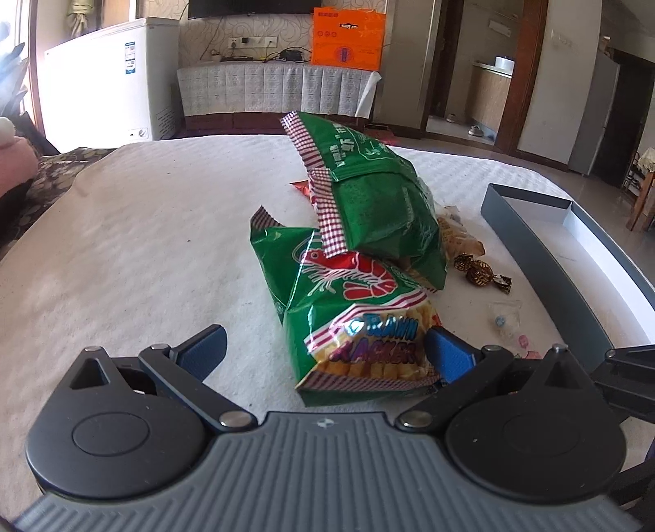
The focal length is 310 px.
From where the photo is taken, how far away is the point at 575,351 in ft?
0.666

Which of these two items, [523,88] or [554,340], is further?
[523,88]

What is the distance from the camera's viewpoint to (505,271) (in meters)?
0.296

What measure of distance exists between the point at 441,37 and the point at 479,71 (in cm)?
162.1

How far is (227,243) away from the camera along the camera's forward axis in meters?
0.290

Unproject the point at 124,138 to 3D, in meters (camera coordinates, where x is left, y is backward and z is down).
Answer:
(1.352, -1.594, -0.787)

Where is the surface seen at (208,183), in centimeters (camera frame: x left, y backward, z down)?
(16.2, -38.8, -9.9)

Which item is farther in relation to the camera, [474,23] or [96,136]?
[474,23]

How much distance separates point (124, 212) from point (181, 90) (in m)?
1.908

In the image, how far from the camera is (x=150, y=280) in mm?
239

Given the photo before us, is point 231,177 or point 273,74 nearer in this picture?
point 231,177

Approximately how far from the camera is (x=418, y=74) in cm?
210.1

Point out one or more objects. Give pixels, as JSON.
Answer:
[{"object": "green prawn cracker bag", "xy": [352, 311]}, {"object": "clear wrapper", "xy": [506, 315]}]

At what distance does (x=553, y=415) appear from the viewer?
0.049m

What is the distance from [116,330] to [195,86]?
206.5 cm

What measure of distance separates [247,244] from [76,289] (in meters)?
0.182

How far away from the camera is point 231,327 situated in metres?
0.213

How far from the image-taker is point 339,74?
1715mm
